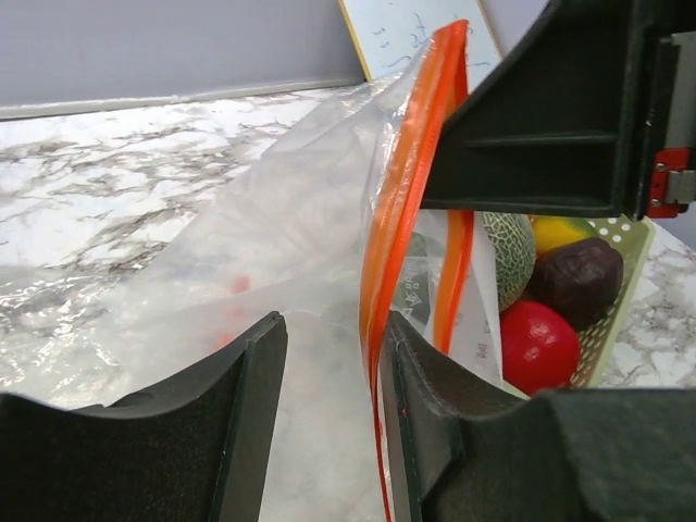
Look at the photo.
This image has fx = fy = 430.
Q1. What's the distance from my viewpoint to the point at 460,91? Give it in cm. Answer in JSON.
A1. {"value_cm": 15.1}

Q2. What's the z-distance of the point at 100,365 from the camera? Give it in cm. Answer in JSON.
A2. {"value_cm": 32.9}

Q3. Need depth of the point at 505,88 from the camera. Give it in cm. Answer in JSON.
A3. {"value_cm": 14.0}

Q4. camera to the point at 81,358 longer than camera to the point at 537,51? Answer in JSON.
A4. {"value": true}

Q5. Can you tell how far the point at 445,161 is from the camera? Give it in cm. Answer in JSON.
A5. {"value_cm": 15.6}

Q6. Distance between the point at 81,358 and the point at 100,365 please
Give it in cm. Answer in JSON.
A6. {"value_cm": 1.8}

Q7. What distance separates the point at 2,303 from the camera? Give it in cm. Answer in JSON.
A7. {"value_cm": 35.3}

